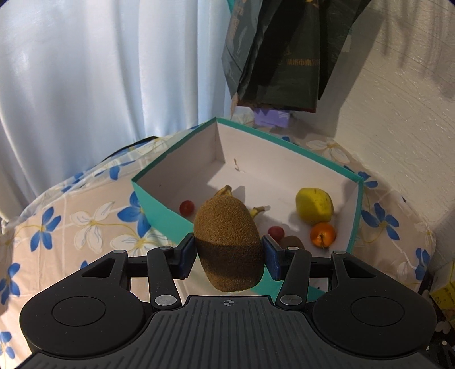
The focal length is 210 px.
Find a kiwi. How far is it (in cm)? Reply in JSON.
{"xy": [229, 244], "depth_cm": 12.4}
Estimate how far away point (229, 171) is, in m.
0.440
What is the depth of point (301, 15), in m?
0.222
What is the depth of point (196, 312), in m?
0.055
